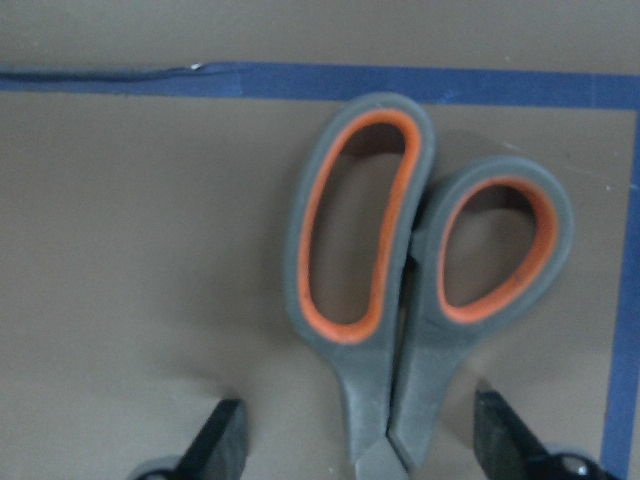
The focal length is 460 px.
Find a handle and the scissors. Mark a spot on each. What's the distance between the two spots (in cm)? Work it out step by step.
Handle: pixel (443, 330), depth ≈ 12.9 cm
Scissors: pixel (394, 374), depth ≈ 13.5 cm
Gap in the image plane ≈ 1.9 cm
Depth gap = 13.5 - 12.9 = 0.6 cm
Straight-line distance = √(gap in the image plane² + depth gap²) = √(1.9² + 0.6²) = 2.0 cm
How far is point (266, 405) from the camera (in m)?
0.14
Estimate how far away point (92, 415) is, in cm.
13.9
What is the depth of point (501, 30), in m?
0.13
